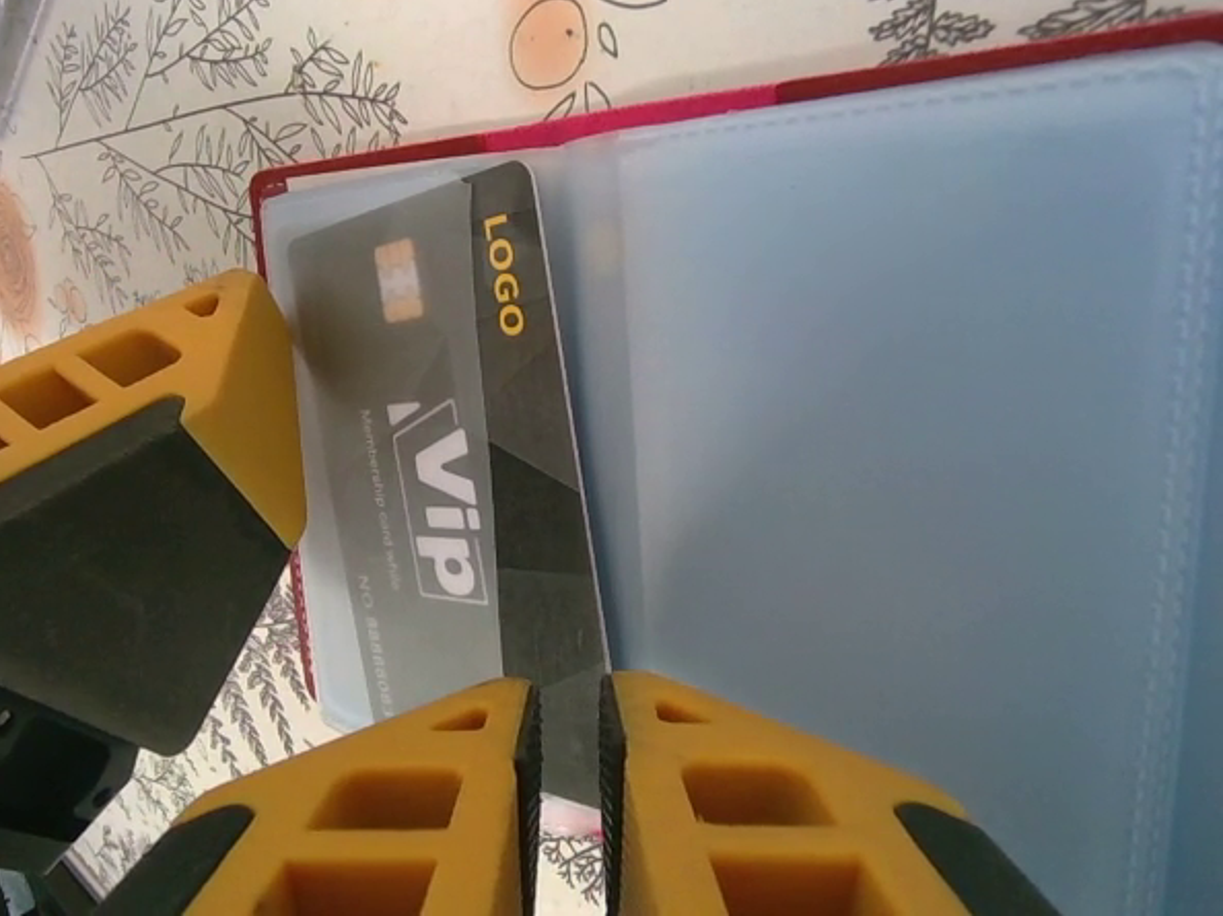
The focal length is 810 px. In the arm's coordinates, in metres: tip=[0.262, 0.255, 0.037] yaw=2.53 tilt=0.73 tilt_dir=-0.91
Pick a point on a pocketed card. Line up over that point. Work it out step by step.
Pocketed card: pixel (429, 340)
Where the gripper would land: (653, 657)
Error right in the picture ≈ -0.035 m
Error up in the picture ≈ 0.039 m
Picture right, in the arm's axes = (cos(yaw), sin(yaw)) = (cos(2.53), sin(2.53)) = (-0.819, 0.574)
Picture up, in the arm's axes = (-sin(yaw), cos(yaw)) = (-0.574, -0.819)
Move = error right × picture right + error up × picture up = -0.035 × (-0.819, 0.574) + 0.039 × (-0.574, -0.819) = (0.006, -0.052) m
Target = tip + move = (0.262, 0.255) + (0.006, -0.052) = (0.268, 0.203) m
Length of the move = √(0.006² + (-0.052)²) = 0.052 m
Lined up before the move (within 0.02 m)? 0.052 ≥ 0.02, so no
